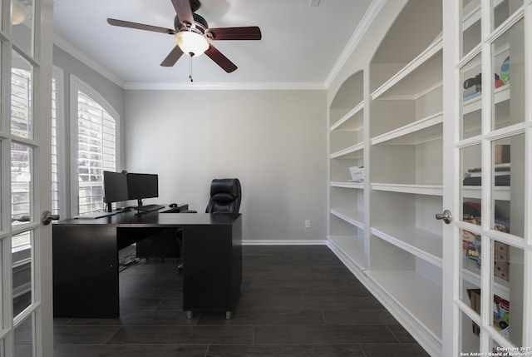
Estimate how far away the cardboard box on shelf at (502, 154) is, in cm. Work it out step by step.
Endpoints: (502, 144), (502, 164)
Actual size ≈ 7.9 cm
Size in pixels = 164 - 144 = 20 px
Focal length ≈ 210 px
Depth = focal length * actual size / size in pixels = 210 * 7.9 / 20 = 83.0 cm
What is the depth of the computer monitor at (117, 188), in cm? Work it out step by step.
Endpoints: (111, 171), (111, 206)
Actual size ≈ 37.4 cm
Size in pixels = 206 - 171 = 35 px
Depth = focal length * actual size / size in pixels = 210 * 37.4 / 35 = 224.4 cm
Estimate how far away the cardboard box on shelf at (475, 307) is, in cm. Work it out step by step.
Endpoints: (474, 288), (474, 334)
Actual size ≈ 20.7 cm
Size in pixels = 334 - 288 = 46 px
Depth = focal length * actual size / size in pixels = 210 * 20.7 / 46 = 94.5 cm
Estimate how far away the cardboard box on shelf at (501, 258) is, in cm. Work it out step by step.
Endpoints: (501, 242), (501, 279)
Actual size ≈ 14.3 cm
Size in pixels = 279 - 242 = 37 px
Depth = focal length * actual size / size in pixels = 210 * 14.3 / 37 = 81.2 cm
